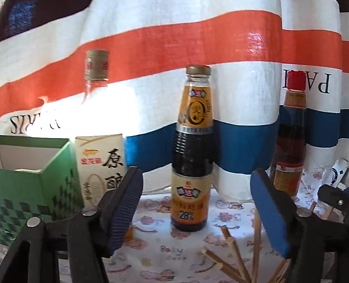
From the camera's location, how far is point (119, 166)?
0.243m

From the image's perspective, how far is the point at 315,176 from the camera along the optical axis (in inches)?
14.58

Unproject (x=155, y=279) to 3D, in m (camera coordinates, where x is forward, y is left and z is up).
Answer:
(0.274, 0.035, -0.222)

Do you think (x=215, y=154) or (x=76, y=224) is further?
(x=215, y=154)

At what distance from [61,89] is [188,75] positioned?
0.620 feet

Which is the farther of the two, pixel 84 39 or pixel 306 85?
pixel 306 85

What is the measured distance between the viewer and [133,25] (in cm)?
23.1

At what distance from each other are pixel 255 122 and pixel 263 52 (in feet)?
0.283

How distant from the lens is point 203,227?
31.2 cm

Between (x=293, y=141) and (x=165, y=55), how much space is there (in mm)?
253

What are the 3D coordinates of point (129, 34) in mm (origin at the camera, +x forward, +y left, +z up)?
(235, 61, 135)

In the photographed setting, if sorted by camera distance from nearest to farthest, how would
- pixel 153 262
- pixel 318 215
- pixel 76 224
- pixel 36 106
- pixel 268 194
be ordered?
1. pixel 76 224
2. pixel 268 194
3. pixel 153 262
4. pixel 36 106
5. pixel 318 215

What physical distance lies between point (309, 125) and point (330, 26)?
0.182 metres

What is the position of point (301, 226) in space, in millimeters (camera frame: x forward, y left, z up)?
(70, -52, -38)

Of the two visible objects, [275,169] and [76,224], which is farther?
[275,169]

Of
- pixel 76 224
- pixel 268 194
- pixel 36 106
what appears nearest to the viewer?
pixel 76 224

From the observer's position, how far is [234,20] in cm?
20.7

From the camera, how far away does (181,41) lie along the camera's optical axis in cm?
25.8

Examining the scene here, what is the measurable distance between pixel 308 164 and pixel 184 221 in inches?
9.66

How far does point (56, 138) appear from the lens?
28.5 cm

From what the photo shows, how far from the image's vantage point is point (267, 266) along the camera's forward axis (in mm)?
286

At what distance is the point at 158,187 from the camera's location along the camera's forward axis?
0.334 meters

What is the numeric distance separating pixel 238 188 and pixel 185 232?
111 millimetres
